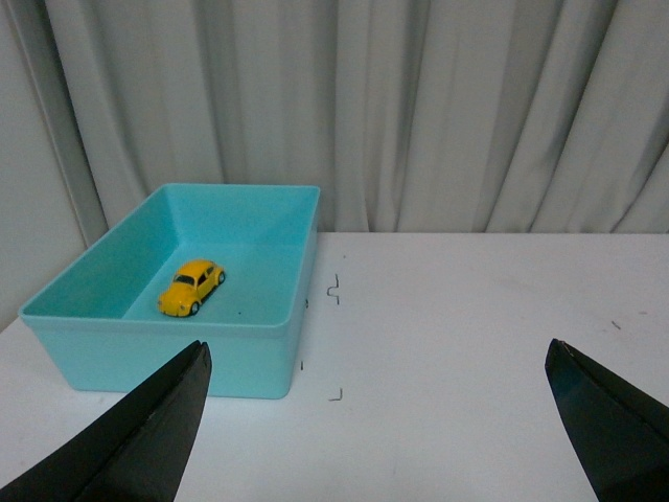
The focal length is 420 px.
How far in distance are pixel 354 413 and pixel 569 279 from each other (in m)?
0.40

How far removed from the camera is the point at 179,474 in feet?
0.28

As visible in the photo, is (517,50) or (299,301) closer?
(299,301)

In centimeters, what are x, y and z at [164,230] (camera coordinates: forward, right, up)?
(60.1, -24.5, 3.8)

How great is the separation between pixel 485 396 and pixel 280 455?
0.692 feet

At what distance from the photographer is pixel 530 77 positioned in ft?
1.80

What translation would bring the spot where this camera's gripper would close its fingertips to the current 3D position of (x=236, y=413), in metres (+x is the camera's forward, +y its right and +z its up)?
(0.294, -0.102, -0.128)

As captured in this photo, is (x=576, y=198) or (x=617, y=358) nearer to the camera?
(x=617, y=358)

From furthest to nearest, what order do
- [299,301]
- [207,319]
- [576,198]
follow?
1. [576,198]
2. [207,319]
3. [299,301]

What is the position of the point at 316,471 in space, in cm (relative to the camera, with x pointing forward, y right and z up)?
(34.9, -1.5, -18.0)

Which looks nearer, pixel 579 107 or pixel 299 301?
pixel 299 301

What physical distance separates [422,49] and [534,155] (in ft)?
0.73

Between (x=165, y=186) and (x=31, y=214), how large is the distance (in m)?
0.17

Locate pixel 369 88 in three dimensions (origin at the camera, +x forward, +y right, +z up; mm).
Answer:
(543, 46, 220)

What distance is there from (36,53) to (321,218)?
419mm

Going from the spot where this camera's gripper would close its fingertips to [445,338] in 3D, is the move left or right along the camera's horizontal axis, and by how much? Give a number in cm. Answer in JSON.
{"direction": "right", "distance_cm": 12.2}

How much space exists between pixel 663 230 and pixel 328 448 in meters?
0.63

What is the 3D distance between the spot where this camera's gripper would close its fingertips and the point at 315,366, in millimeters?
362

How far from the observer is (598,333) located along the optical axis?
19.81 inches

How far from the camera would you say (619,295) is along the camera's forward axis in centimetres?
57.0

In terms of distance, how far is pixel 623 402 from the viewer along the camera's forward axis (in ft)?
0.26

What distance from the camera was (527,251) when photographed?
66.8 cm

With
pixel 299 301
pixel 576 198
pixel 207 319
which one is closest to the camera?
pixel 299 301

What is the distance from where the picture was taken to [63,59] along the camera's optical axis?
515 mm

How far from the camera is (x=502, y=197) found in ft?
2.06

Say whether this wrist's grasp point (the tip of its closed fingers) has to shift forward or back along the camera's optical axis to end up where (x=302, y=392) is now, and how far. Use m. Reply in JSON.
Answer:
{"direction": "forward", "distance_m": 0.317}

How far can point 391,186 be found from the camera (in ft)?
2.04
